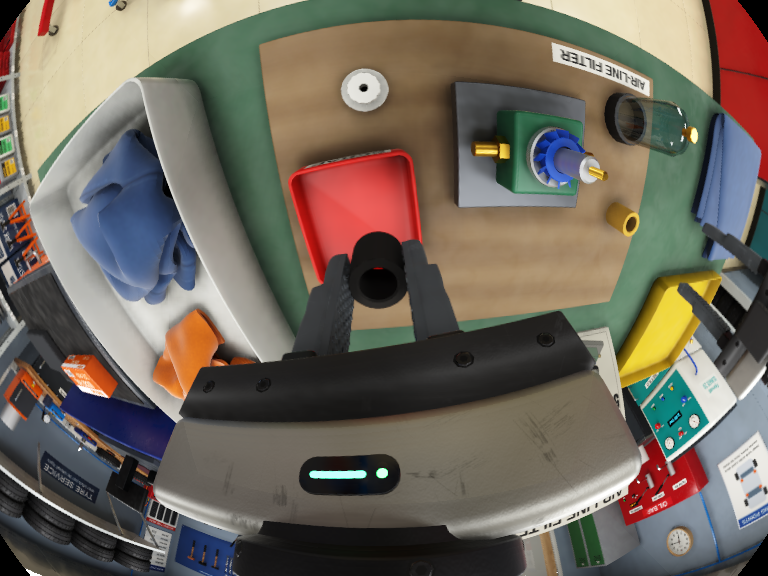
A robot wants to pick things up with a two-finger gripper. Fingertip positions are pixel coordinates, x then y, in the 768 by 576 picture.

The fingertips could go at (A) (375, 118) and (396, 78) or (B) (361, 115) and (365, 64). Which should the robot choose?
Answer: B

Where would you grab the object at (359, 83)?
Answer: [[337, 101], [391, 79]]

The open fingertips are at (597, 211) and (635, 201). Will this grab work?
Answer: Yes

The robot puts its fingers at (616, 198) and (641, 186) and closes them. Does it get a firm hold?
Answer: No

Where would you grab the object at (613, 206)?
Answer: [[608, 234], [625, 196]]

